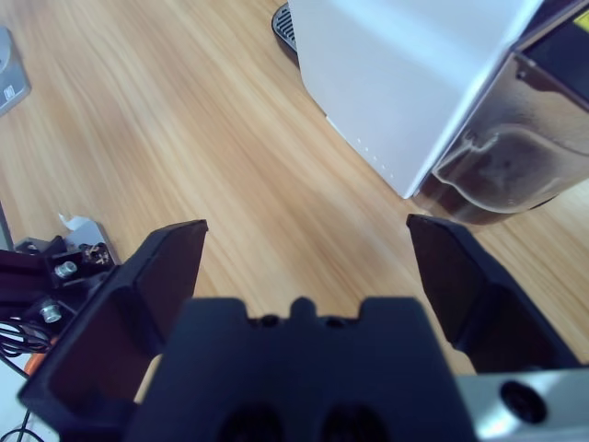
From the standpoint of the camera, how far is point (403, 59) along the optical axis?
0.152 m

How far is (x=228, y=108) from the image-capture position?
32.6 centimetres

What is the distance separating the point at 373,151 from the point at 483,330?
0.676 ft

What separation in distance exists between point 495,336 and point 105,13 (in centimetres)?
60.4

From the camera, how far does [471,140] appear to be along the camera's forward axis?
0.159 m

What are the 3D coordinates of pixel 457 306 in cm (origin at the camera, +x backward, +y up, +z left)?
(-8.7, -2.3, -4.9)

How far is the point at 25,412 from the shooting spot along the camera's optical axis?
0.271 m

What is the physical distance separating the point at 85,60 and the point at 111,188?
0.729 ft

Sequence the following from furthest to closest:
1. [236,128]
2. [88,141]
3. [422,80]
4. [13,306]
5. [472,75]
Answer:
[88,141], [236,128], [13,306], [422,80], [472,75]

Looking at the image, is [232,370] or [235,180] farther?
[235,180]

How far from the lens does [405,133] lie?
0.634 ft

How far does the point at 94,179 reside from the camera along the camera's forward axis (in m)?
0.327

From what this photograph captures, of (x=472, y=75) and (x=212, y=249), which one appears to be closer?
(x=472, y=75)

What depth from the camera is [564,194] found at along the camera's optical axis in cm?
25.1

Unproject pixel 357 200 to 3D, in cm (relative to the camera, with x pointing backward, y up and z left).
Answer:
(-27.7, 3.4, -5.6)

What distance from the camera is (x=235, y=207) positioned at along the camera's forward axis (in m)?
0.293

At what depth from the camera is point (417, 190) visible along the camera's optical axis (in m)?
0.250

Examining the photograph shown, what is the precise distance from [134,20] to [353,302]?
0.491 meters

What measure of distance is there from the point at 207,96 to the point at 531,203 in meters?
0.343

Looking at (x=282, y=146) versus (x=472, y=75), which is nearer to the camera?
(x=472, y=75)

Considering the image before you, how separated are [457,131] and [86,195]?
385 millimetres

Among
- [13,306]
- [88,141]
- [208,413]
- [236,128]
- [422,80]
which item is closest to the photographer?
[208,413]

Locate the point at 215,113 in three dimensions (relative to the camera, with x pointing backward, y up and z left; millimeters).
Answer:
(-326, 144, 103)
